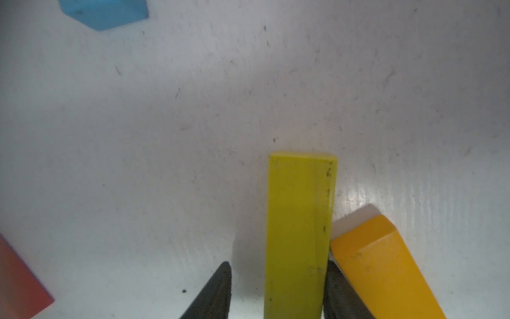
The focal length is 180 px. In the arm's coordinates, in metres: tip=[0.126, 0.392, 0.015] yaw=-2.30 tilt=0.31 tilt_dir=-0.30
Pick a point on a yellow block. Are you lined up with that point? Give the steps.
Yellow block: pixel (299, 220)
Where the gripper would land: (274, 268)
Offset right in the image ≈ 0.011 m
Offset up in the image ≈ 0.034 m
Image right, in the arm's axes = (cos(yaw), sin(yaw)) = (cos(-2.30), sin(-2.30)) = (-0.666, -0.746)
Image up, in the arm's axes = (-sin(yaw), cos(yaw)) = (0.746, -0.666)
Move = offset right × image right + offset up × image up = 0.011 × (-0.666, -0.746) + 0.034 × (0.746, -0.666) = (0.018, -0.031) m
Target = tip + move = (0.126, 0.392) + (0.018, -0.031) = (0.144, 0.361) m
Distance to move = √(0.018² + (-0.031)²) = 0.036 m
Lined up (within 0.02 m)? 0.036 ≥ 0.02, so no
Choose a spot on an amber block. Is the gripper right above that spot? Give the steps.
Amber block: pixel (380, 262)
Where the gripper would land: (274, 268)
Offset right in the image ≈ 0.046 m
Offset up in the image ≈ 0.017 m
Image right, in the arm's axes = (cos(yaw), sin(yaw)) = (cos(-2.30), sin(-2.30)) = (-0.666, -0.746)
Image up, in the arm's axes = (-sin(yaw), cos(yaw)) = (0.746, -0.666)
Move = offset right × image right + offset up × image up = 0.046 × (-0.666, -0.746) + 0.017 × (0.746, -0.666) = (-0.018, -0.046) m
Target = tip + move = (0.126, 0.392) + (-0.018, -0.046) = (0.108, 0.346) m
Distance to move = √((-0.018)² + (-0.046)²) = 0.049 m
Lined up (within 0.02 m)? 0.049 ≥ 0.02, so no
